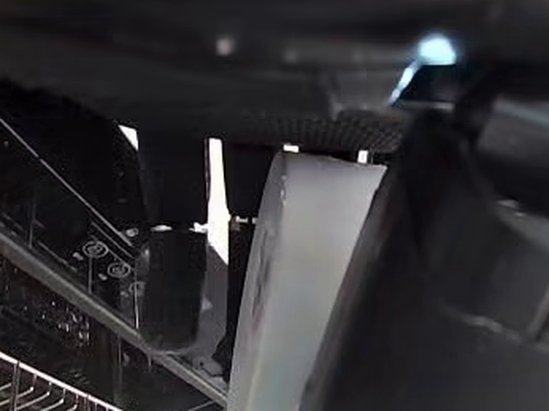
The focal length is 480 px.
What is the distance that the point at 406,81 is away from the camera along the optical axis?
0.189 ft

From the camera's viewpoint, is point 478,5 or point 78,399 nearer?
point 478,5

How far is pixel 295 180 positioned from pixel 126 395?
490 mm

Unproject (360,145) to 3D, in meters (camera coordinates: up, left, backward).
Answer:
(0.012, -0.017, -0.096)

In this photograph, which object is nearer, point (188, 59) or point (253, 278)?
point (188, 59)

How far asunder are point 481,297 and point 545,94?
0.078ft

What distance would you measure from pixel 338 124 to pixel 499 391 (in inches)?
2.02

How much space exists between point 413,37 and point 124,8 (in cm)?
2.8

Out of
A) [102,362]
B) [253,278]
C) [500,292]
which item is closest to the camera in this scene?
[500,292]

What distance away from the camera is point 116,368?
0.489 metres

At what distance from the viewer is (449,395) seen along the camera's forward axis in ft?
0.173

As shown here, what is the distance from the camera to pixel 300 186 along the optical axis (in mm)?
97

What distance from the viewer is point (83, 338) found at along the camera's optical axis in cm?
45.6

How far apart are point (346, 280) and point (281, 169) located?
1.65 inches

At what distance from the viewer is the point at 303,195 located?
96 mm

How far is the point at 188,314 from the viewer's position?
0.135 meters

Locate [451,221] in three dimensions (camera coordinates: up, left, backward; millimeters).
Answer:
(-2, -19, -50)

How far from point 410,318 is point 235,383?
7.2 centimetres

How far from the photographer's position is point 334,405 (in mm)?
61

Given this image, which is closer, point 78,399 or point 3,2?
point 3,2

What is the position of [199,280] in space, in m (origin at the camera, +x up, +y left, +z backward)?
(-0.021, 0.021, -0.139)

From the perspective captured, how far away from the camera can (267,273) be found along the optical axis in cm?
9.5

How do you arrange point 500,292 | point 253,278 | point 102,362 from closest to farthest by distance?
point 500,292
point 253,278
point 102,362
